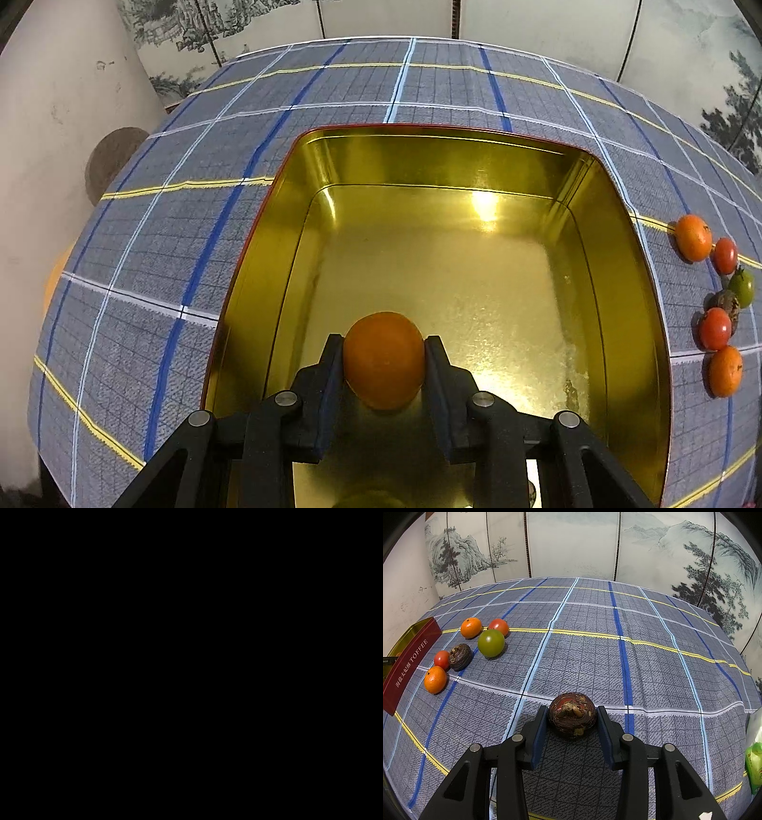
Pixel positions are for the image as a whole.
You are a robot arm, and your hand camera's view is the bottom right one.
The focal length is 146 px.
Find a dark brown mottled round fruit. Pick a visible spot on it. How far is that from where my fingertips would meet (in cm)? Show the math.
Where the fingertips would meet: pixel (572, 713), depth ≈ 12.9 cm
Dark brown mottled round fruit: pixel (572, 717), depth ≈ 10.0 cm
Ahead = object depth − fingertip depth = 10.0 − 12.9 = -2.9 cm
Right of the fingertips ≈ 0.0 cm
Down from the fingertips ≈ -0.5 cm
Straight-line distance = √(ahead² + right² + down²) = √((-2.9)² + 0.0² + (-0.5)²) = 2.9 cm
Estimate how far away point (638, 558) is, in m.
0.499
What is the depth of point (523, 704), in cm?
13.1
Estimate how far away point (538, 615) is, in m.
0.236
